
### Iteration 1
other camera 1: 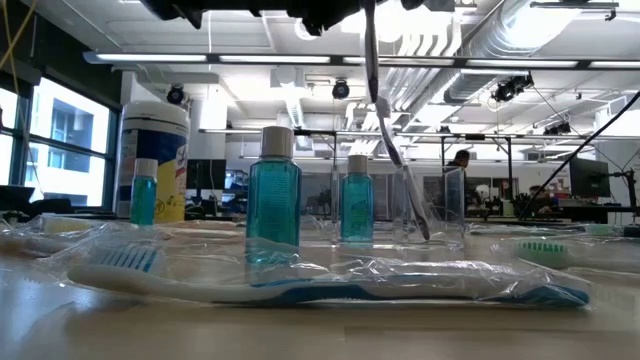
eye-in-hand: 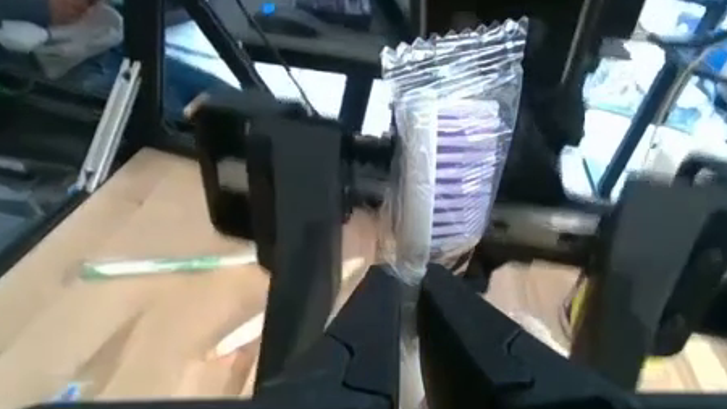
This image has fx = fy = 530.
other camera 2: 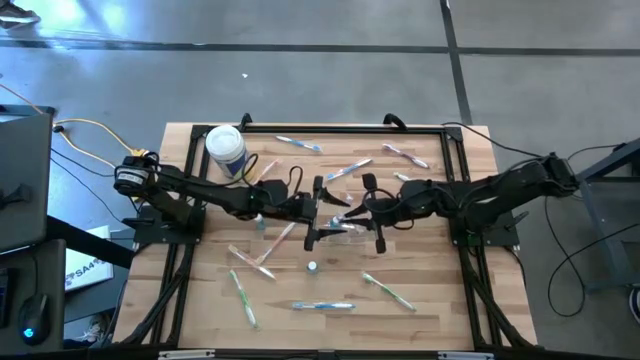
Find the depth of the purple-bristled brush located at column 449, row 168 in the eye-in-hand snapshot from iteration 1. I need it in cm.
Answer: Depth: 10.8 cm.

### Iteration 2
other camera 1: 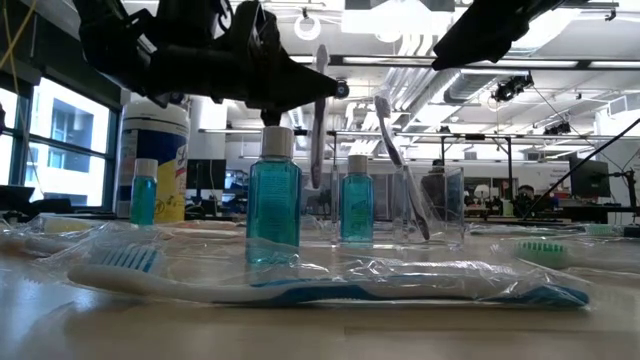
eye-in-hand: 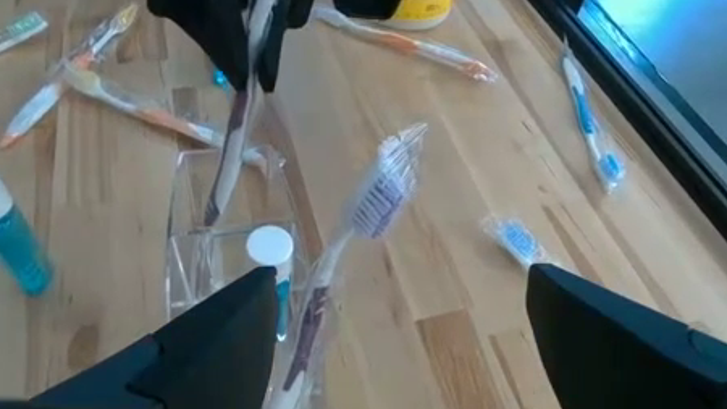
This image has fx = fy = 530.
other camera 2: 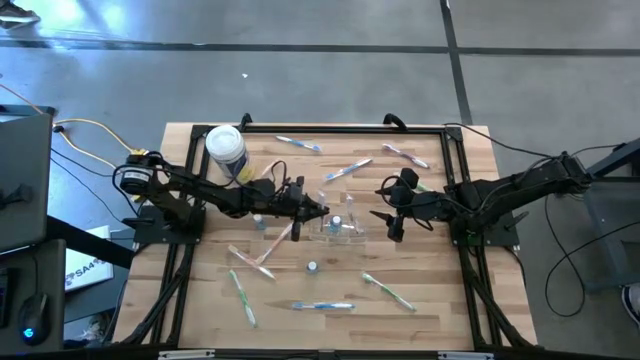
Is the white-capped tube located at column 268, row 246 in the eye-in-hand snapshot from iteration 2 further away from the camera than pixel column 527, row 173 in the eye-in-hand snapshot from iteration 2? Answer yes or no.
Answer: No.
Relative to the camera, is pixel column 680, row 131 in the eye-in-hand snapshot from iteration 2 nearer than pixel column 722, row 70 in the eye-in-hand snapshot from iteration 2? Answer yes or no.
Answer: Yes.
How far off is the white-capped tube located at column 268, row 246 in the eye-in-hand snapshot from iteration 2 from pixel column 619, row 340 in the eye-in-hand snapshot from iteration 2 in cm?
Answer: Straight line: 19.5 cm.
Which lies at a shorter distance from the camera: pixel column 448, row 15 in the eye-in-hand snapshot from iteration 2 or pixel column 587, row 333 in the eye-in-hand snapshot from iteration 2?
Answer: I'd say pixel column 587, row 333 in the eye-in-hand snapshot from iteration 2.
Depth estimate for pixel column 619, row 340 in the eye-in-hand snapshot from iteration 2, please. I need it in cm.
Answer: Depth: 7.5 cm.
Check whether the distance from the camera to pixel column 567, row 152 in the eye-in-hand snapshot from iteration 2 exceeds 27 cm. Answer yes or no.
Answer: Yes.
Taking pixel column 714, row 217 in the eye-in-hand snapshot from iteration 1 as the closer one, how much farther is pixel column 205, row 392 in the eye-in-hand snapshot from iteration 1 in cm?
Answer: Something like 27.5 cm.
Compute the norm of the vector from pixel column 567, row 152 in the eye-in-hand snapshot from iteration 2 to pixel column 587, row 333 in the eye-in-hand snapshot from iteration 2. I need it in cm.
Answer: Just about 40.6 cm.
